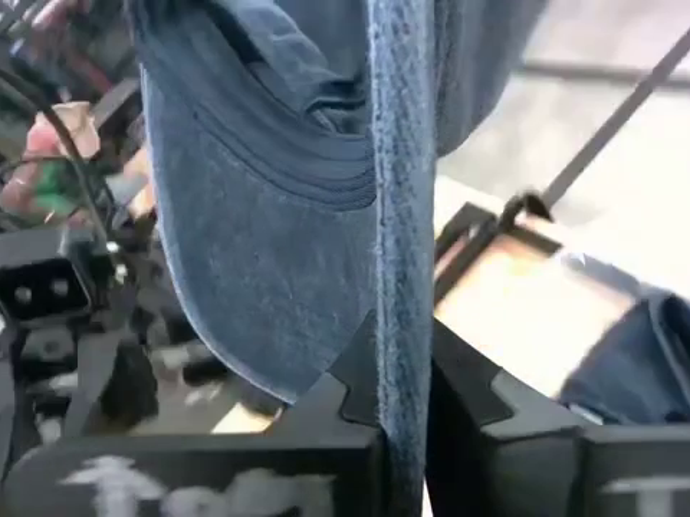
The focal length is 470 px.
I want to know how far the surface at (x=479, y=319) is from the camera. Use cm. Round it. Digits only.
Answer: 62
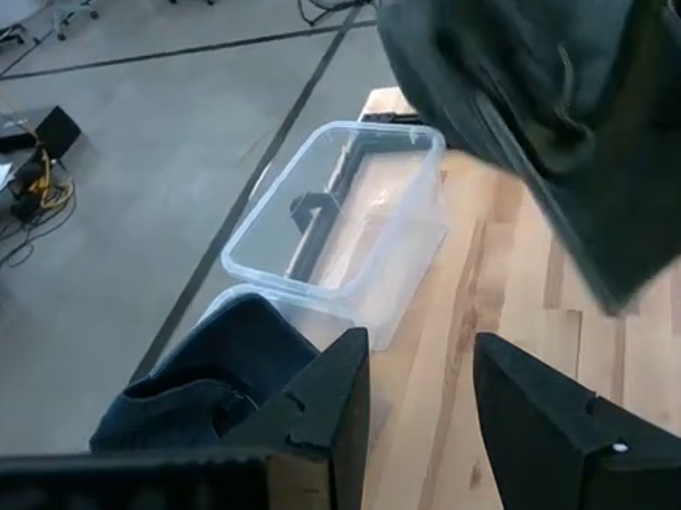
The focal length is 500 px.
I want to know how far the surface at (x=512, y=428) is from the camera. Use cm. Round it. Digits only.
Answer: 8
